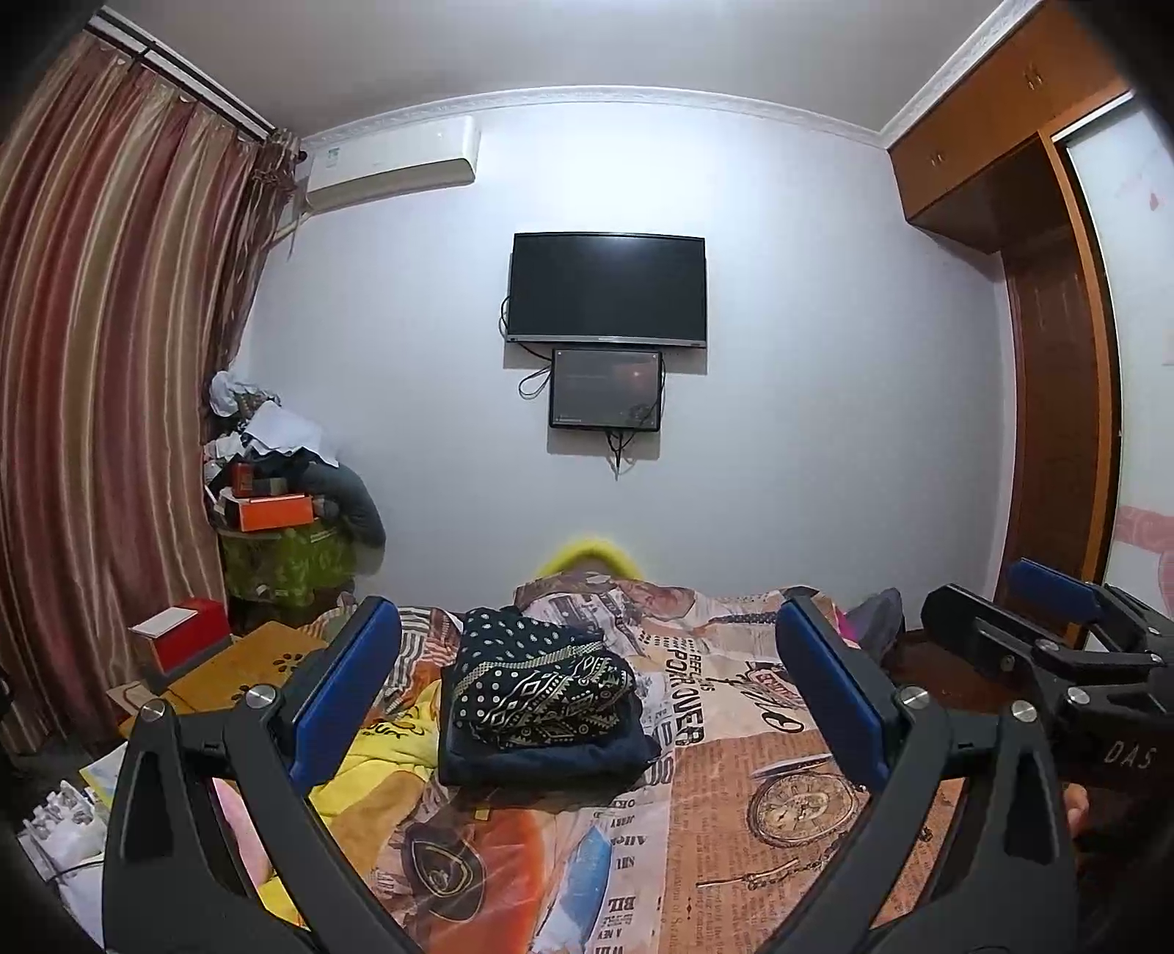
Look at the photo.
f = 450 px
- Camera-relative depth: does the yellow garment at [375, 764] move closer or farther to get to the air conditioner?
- farther
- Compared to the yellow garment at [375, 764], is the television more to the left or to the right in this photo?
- right
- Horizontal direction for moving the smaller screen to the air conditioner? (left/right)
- left
